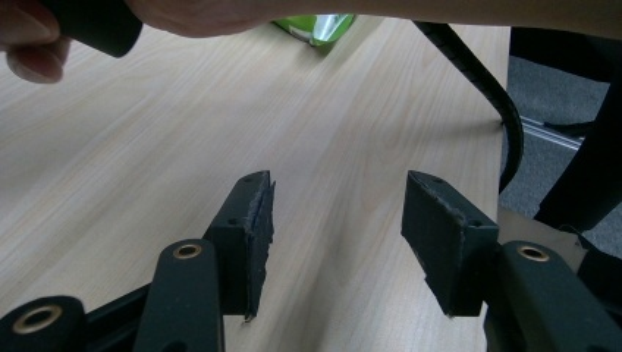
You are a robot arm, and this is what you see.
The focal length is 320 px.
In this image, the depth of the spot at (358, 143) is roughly 8.0 inches.
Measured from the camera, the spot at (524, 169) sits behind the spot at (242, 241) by 39.1 inches.
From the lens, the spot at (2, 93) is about 7.8 inches away.
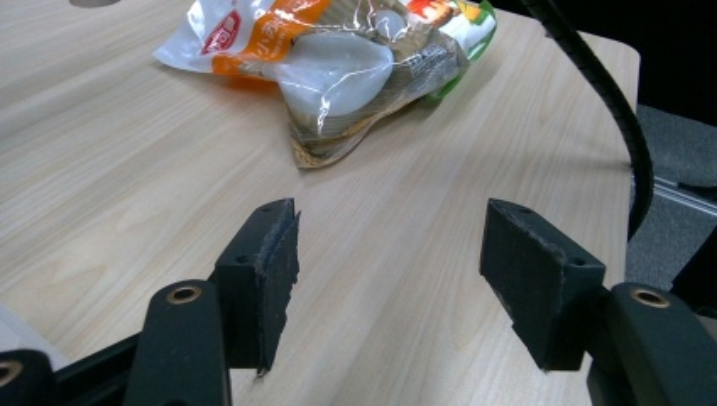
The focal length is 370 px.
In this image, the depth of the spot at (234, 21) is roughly 11.6 inches.
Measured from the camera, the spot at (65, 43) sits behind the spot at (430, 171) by 2.9 inches.
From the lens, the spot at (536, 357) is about 3.1 inches away.
